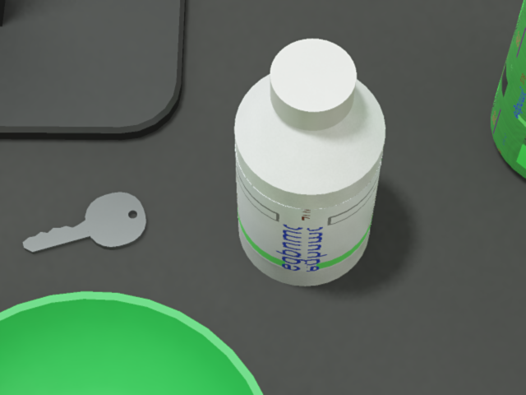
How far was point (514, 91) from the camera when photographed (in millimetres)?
532

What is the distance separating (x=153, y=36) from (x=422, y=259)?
15.9 centimetres

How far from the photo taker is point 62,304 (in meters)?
0.497

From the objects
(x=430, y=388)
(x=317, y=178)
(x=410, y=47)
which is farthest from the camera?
(x=410, y=47)

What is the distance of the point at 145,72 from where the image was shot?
23.02 inches

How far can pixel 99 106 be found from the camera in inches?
22.70

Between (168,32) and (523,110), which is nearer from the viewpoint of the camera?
(523,110)

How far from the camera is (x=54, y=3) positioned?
602mm

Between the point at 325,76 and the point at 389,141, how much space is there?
13.1 centimetres

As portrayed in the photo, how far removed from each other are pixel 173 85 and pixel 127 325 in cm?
12.7

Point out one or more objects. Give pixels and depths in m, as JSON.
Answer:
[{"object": "key", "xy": [99, 225], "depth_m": 0.557}]

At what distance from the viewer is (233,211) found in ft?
1.850

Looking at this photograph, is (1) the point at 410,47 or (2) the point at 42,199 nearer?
(2) the point at 42,199

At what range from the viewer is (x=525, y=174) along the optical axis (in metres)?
0.562

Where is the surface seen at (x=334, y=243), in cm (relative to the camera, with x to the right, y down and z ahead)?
(2.8, 1.8, 51.6)

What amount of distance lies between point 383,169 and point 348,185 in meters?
0.100

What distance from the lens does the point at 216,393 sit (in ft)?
1.634

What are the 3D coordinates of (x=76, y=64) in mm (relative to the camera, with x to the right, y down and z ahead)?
(-84, -60, 587)
